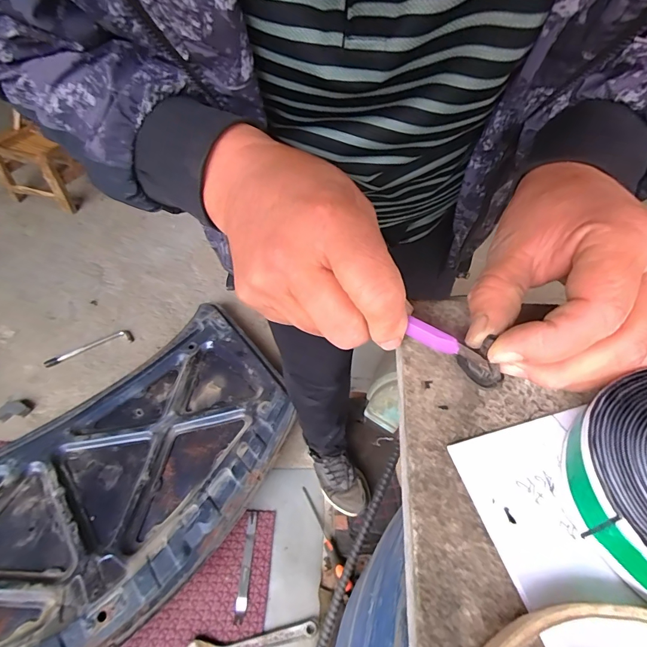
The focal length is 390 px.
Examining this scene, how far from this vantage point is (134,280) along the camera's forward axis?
1743 mm

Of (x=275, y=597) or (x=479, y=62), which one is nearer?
(x=479, y=62)

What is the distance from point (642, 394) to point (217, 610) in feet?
3.39

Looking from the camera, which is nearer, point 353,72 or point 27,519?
point 353,72

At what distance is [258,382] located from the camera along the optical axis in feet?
4.10

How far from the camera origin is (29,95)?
10.49 inches

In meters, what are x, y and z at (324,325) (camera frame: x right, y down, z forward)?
(0.001, 0.001, 0.198)

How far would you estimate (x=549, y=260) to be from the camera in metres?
0.20

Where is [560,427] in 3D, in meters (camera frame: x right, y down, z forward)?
(0.112, 0.049, 0.184)

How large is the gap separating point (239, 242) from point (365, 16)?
12.7cm

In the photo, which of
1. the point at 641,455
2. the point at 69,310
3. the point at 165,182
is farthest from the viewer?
the point at 69,310

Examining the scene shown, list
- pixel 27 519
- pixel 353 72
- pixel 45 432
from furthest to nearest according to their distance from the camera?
1. pixel 45 432
2. pixel 27 519
3. pixel 353 72

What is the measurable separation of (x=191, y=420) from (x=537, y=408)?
113.7 centimetres

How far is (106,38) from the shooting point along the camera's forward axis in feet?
0.84

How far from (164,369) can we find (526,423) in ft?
4.34

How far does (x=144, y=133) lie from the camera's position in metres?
0.25

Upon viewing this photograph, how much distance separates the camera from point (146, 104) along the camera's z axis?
0.25 metres

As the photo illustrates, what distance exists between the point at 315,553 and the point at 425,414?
958mm

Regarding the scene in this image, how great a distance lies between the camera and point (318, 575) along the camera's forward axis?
37.40 inches

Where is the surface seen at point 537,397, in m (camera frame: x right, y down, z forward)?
(0.107, 0.037, 0.195)

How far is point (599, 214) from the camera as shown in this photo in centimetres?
17.6

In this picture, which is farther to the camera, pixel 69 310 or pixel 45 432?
pixel 69 310

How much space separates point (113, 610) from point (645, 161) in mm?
1135
